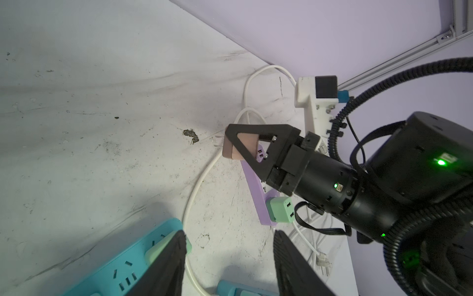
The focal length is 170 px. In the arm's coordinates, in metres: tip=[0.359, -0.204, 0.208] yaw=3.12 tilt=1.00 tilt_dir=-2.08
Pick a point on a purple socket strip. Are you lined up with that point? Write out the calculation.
Purple socket strip: pixel (260, 196)
Spot straight below the gripper: (157, 228)
Gap right in the image ≈ 0.197 m
Gap up in the image ≈ 0.048 m
Image right, in the arm's axes = (cos(yaw), sin(yaw)) = (cos(3.12), sin(3.12)) = (-1.000, 0.022)
Image up, in the arm's axes = (-sin(yaw), cos(yaw)) = (-0.022, -1.000)
Move = gap right × image right + gap up × image up = 0.197 × (-1.000, 0.022) + 0.048 × (-0.022, -1.000) = (-0.198, -0.044) m
Goal = tip + move = (0.359, -0.204) + (-0.198, -0.044) = (0.161, -0.248) m
Length of the move = √((-0.198)² + (-0.044)²) = 0.203 m
Lined up (within 0.02 m)? 0.203 ≥ 0.02, so no
